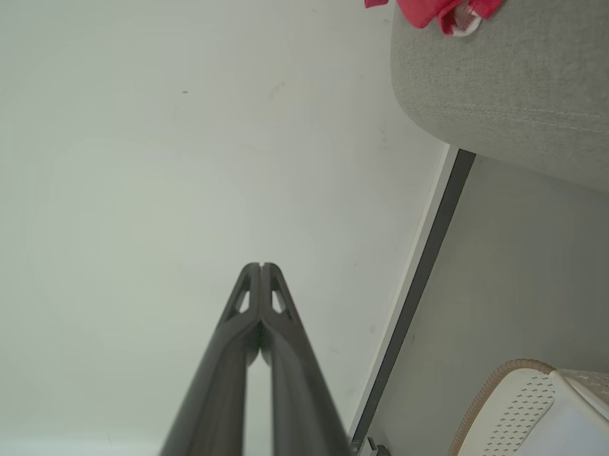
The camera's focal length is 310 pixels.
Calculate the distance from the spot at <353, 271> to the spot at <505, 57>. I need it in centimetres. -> 57.7cm.
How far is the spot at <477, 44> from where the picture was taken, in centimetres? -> 23.0cm.
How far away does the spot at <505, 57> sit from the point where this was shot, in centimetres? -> 21.0cm.
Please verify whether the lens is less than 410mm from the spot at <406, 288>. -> No.
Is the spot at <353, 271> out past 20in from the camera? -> Yes.
